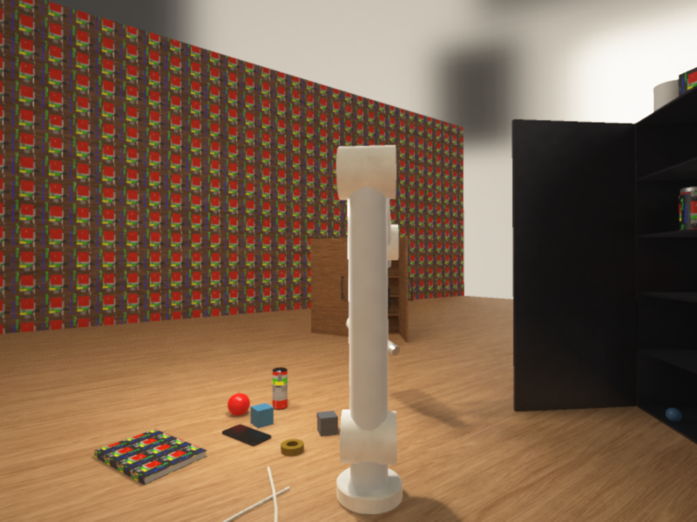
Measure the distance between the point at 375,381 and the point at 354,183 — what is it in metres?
0.402

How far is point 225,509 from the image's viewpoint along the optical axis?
839 millimetres

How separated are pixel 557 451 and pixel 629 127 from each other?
1099 millimetres

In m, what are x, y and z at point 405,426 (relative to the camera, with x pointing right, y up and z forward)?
(0.174, -0.506, 1.255)

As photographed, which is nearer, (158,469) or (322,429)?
(158,469)

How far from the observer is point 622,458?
41.27 inches

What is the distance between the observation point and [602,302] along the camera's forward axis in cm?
140.1

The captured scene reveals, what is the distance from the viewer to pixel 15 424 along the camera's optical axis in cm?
128.3

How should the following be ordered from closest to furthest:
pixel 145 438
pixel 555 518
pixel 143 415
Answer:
1. pixel 555 518
2. pixel 145 438
3. pixel 143 415

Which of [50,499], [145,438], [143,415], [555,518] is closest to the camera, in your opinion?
[555,518]

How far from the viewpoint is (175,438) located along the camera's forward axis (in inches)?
45.02

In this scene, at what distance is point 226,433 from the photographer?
119.2 centimetres

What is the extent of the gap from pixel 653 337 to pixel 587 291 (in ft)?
0.914

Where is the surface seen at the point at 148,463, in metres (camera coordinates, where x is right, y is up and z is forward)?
(-0.486, -0.492, 1.000)

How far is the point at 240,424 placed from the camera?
125.4cm

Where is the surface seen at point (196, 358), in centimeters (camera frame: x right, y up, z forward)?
(-79.7, -51.4, 215.7)

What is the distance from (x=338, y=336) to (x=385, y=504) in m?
1.980

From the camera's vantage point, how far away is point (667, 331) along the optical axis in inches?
54.96

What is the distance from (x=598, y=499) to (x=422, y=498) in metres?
0.368

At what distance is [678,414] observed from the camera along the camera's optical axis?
4.098ft

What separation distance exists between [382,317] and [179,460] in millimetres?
639

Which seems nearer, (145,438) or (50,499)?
(50,499)
